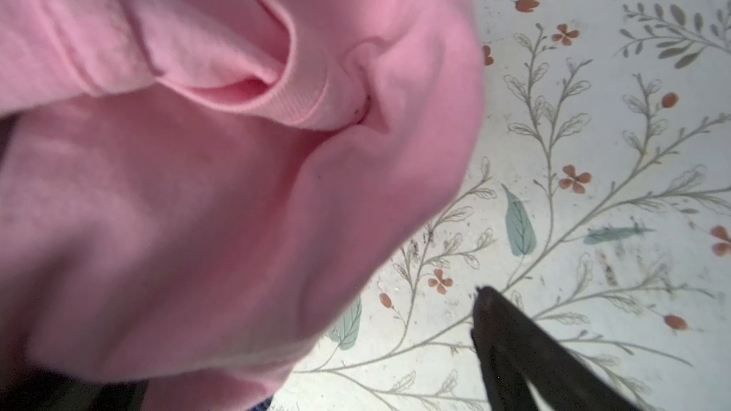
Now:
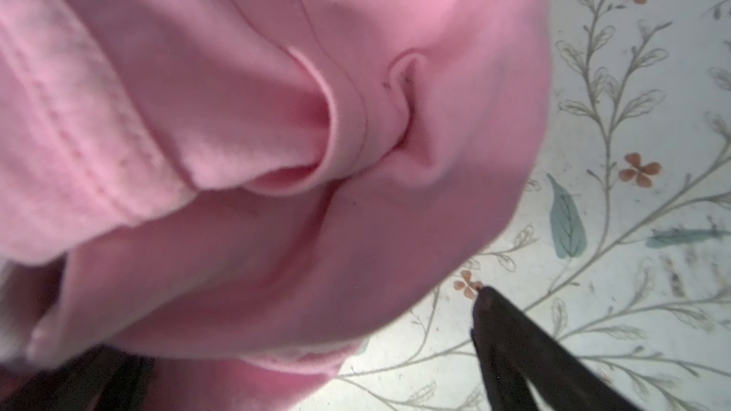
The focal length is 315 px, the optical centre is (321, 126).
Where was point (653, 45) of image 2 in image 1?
[579, 78]
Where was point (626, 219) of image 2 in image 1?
[567, 220]
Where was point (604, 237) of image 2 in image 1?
[550, 237]
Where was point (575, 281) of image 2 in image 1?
[528, 275]
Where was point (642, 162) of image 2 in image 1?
[577, 173]
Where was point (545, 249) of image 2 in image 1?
[502, 248]
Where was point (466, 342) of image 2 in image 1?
[441, 334]
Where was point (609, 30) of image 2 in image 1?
[544, 66]
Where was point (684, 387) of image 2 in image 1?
[623, 365]
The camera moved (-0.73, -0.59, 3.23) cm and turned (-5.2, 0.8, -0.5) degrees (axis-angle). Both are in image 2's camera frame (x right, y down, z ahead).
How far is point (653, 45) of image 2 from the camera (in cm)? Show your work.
Same point in image 1: (579, 78)
Lens distortion: small
Without the rotation = (579, 78) rotated by (5.2, -0.8, 0.5) degrees = (577, 51)
Shift in x = 577 - 653 = -76 px
Pixels from centre = 577 - 321 = 256 px
Depth = (focal length * move right - pixels from centre * move ahead) / shift = (315 * (-0.73) - 256 * 3.23) / (-76) = (-229.95 - 826.88) / (-76) = -1056.83 / (-76) = 13.9 cm
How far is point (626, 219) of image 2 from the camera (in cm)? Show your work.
Same point in image 1: (567, 220)
Lens distortion: small
Without the rotation = (567, 220) rotated by (5.2, -0.8, 0.5) degrees = (554, 191)
Shift in x = 554 - 626 = -72 px
Pixels from centre = 554 - 321 = 233 px
Depth = (focal length * move right - pixels from centre * move ahead) / shift = (315 * (-0.73) - 233 * 3.23) / (-72) = (-229.95 - 752.59) / (-72) = -982.54 / (-72) = 13.6 cm
